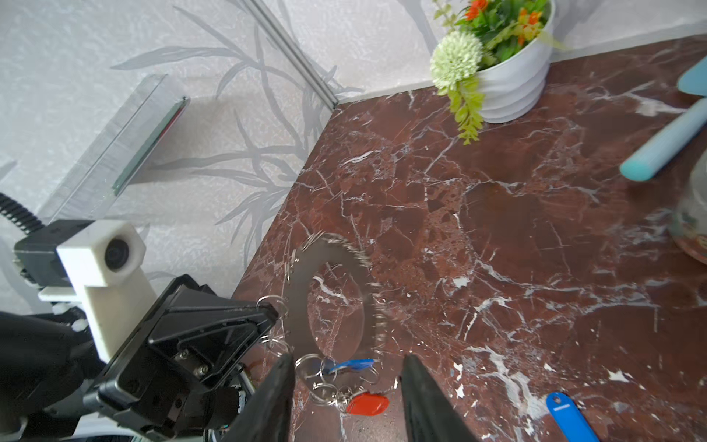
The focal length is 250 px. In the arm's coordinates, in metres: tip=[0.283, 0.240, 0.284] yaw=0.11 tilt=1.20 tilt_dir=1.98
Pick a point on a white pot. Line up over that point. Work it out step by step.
White pot: pixel (512, 83)
Spot straight below the gripper: (493, 398)
Error right in the picture ≈ 0.147 m
Error up in the picture ≈ 0.324 m
Picture right, in the arm's axes = (cos(yaw), sin(yaw)) = (cos(0.11), sin(0.11)) = (0.994, 0.110)
Picture up, in the arm's axes = (-sin(yaw), cos(yaw)) = (-0.110, 0.994)
Move = error right × picture right + error up × picture up = 0.147 × (0.994, 0.110) + 0.324 × (-0.110, 0.994) = (0.110, 0.338) m
Goal = tip + move = (0.283, 0.240) + (0.110, 0.338) = (0.393, 0.578) m
Distance to move = √(0.110² + 0.338²) = 0.355 m
Already lined up (within 0.02 m)? 0.355 ≥ 0.02, so no
